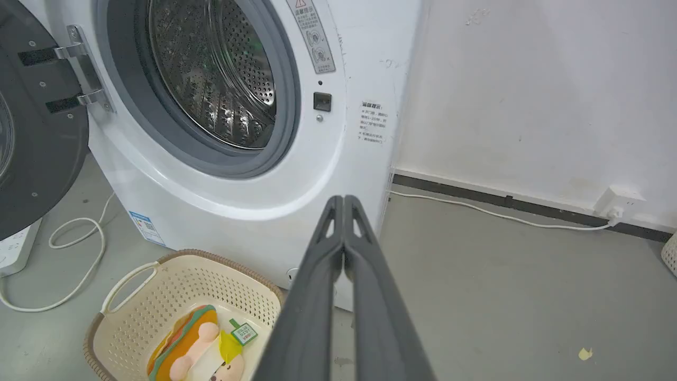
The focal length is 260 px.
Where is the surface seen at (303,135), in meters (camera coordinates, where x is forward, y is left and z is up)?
(0.373, 0.051, 0.104)

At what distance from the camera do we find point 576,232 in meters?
0.829

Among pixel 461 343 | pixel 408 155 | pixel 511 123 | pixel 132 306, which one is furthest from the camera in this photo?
pixel 408 155

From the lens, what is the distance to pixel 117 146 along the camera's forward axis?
500 mm

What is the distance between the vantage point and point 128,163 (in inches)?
20.39

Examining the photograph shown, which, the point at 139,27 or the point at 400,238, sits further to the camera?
the point at 400,238

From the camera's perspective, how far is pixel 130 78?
1.418 ft

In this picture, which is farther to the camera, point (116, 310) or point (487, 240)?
point (487, 240)

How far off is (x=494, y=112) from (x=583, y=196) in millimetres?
409

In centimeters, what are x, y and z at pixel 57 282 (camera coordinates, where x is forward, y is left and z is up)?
(65.6, 75.4, -20.3)

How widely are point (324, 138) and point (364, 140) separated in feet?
0.217

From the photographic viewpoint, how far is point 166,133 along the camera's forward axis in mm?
476

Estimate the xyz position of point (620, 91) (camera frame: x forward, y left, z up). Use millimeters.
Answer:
(625, -718, 294)

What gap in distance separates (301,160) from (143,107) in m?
0.314

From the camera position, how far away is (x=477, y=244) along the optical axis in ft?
2.604

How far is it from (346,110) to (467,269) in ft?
2.047

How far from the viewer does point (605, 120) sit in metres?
0.671

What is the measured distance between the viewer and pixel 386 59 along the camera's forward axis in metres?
0.265

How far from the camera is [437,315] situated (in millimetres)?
631

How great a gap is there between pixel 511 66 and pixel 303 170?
65.1 cm

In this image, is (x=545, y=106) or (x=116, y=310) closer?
(x=116, y=310)

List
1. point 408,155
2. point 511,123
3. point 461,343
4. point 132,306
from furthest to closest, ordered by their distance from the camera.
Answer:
point 408,155 → point 511,123 → point 461,343 → point 132,306

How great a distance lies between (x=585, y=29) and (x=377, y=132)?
0.681 metres
